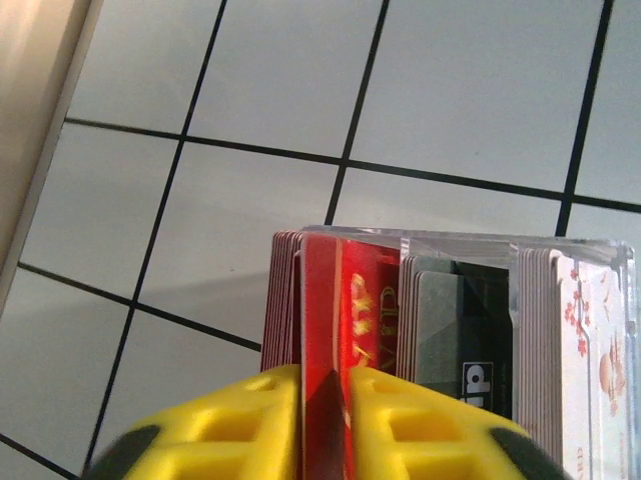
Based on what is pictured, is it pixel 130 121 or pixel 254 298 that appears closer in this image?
pixel 254 298

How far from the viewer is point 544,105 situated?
0.174 m

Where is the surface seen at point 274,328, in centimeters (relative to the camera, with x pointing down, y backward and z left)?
(2.4, -11.1, 1.2)

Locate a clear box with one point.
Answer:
(601, 255)

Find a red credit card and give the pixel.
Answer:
(341, 301)

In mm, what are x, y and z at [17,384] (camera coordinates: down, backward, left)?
(87, -239, 183)

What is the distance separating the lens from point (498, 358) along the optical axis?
12.8 cm

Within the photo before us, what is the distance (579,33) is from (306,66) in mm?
128

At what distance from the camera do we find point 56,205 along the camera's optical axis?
0.252 m

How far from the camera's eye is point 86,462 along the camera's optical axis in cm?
21.6

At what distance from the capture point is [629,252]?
153mm

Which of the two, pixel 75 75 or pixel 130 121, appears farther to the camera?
pixel 75 75

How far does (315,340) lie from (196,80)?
20.4 centimetres

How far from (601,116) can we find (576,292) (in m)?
0.094

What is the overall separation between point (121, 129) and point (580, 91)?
25.0 centimetres

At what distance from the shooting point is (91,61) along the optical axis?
0.864 ft

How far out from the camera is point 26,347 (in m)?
0.241

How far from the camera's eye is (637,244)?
0.155m

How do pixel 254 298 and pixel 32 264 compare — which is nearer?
pixel 254 298
